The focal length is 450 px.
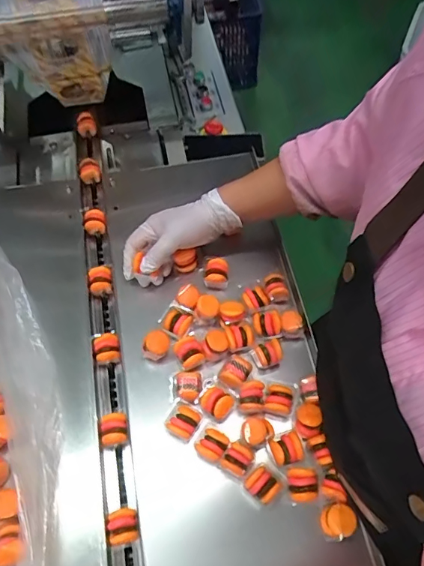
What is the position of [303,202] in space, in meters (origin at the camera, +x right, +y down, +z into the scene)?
(0.107, -0.094, 0.534)

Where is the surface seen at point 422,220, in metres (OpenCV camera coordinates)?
(0.134, -0.039, 0.285)

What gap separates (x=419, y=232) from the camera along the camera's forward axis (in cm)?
28.7

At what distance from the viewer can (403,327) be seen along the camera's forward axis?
11.35 inches

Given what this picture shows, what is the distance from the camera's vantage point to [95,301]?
61.3 centimetres

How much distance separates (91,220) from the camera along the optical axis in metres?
0.649

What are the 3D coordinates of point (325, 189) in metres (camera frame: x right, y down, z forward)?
(0.128, -0.104, 0.514)

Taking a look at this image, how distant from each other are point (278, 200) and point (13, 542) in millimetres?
462

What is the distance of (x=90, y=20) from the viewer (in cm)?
58.6

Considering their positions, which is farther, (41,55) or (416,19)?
(416,19)

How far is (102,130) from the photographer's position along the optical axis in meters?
0.762

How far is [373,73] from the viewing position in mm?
2594

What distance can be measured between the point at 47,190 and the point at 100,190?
0.265 ft

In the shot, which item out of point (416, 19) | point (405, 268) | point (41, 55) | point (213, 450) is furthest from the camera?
point (416, 19)

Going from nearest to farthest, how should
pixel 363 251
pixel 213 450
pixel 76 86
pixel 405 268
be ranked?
pixel 405 268 < pixel 363 251 < pixel 213 450 < pixel 76 86

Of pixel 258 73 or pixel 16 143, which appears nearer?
pixel 16 143

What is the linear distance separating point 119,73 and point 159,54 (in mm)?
130

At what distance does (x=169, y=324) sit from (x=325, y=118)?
92.61 inches

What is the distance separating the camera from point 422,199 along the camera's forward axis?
28.7 centimetres

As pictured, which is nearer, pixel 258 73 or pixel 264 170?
pixel 264 170

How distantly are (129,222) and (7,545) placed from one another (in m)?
0.576

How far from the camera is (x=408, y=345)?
10.92 inches

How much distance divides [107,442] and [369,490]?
280 millimetres
